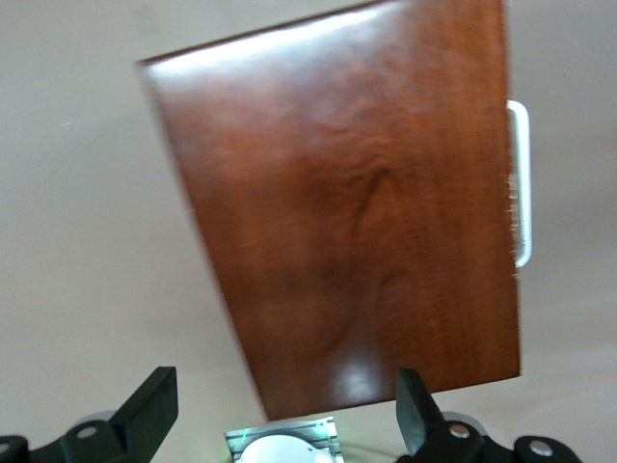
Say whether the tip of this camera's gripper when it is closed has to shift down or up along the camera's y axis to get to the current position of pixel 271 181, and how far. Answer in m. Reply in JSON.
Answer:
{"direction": "up", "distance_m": 0.104}

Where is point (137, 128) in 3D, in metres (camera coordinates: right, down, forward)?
(-0.225, -0.138, 0.479)

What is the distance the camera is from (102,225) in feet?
1.719

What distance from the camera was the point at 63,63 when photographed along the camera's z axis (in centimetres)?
45.2

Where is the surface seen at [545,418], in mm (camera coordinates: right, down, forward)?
(409, 319, 648)

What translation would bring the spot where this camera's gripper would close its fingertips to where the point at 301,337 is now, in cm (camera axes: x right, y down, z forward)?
(0.1, 3.0, 17.7)

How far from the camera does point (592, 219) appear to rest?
1.714ft

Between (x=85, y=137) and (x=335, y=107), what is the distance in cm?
37.8

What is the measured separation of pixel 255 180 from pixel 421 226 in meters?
0.138

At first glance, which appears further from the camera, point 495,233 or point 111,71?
point 111,71

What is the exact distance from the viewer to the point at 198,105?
10.72 inches

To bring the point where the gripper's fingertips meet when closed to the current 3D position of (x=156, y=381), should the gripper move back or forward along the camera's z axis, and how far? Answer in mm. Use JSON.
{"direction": "back", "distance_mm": 28}

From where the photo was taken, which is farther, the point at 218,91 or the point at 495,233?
the point at 495,233

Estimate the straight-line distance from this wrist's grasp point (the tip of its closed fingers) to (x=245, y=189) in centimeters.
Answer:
16.7

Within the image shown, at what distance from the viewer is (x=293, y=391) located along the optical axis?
1.194ft

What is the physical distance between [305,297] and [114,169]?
34.1 cm

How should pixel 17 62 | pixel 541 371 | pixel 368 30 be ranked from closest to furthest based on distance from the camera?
1. pixel 368 30
2. pixel 17 62
3. pixel 541 371

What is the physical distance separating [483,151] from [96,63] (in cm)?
45.3

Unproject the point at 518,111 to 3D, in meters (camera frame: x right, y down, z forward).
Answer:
(0.262, -0.158, 0.470)

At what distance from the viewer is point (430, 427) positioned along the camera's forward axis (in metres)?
0.111

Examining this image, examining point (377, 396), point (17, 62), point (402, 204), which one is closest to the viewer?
point (402, 204)

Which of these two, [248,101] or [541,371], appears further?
[541,371]

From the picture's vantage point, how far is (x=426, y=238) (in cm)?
30.7

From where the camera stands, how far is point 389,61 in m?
0.261

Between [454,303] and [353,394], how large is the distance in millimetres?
133

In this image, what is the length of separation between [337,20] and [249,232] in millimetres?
168

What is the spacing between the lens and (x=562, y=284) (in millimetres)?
558
